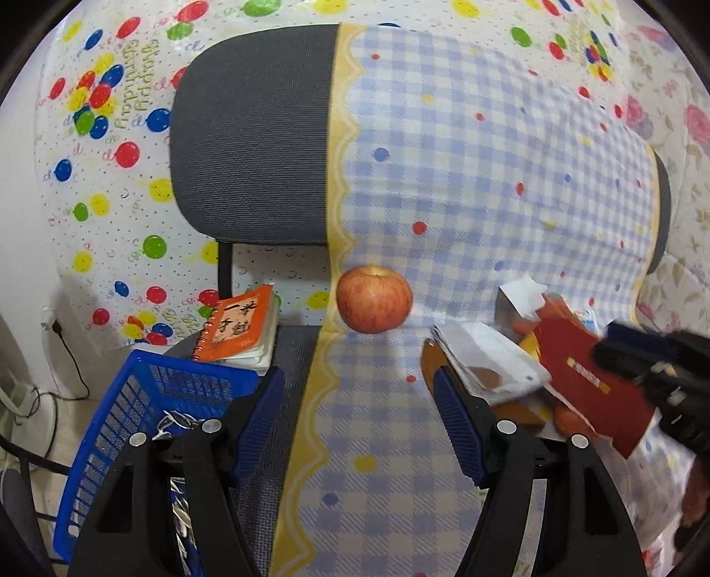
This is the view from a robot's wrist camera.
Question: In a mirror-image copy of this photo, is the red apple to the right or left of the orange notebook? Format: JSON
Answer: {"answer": "left"}

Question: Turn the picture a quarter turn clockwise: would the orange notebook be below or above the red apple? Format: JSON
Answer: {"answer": "above"}

